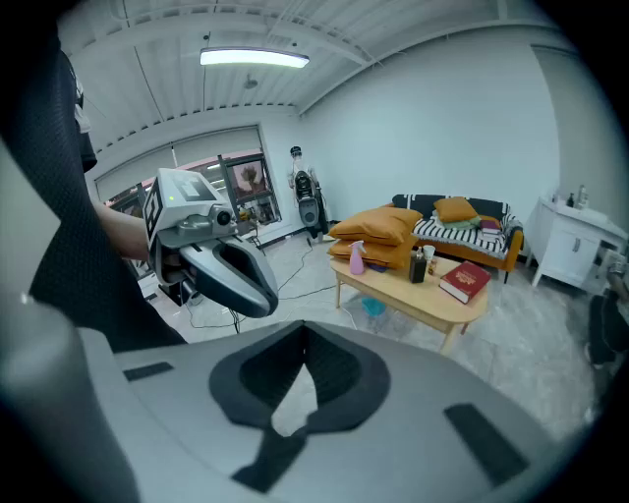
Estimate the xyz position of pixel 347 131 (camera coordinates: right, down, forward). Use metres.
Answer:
(0.732, -2.167, 2.192)

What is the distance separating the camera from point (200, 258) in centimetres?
12.4

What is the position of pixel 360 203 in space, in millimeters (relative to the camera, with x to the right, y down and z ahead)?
(1025, -911, 2683)

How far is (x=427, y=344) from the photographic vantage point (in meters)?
0.71

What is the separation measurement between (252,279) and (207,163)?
3.33 m

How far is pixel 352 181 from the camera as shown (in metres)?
2.61

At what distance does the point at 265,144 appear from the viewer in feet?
8.59

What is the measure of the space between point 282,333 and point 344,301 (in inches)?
52.08

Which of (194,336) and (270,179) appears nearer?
(194,336)

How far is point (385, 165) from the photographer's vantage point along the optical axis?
1.97 meters

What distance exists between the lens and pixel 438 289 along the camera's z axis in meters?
0.58

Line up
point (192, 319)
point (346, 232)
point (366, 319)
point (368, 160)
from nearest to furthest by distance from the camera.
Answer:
point (346, 232)
point (366, 319)
point (192, 319)
point (368, 160)

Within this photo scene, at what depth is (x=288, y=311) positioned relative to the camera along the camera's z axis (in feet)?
4.33

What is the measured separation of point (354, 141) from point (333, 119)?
686 millimetres

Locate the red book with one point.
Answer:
(467, 280)

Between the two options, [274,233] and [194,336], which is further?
[274,233]

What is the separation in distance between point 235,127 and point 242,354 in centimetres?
367.2

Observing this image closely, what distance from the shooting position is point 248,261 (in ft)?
0.54
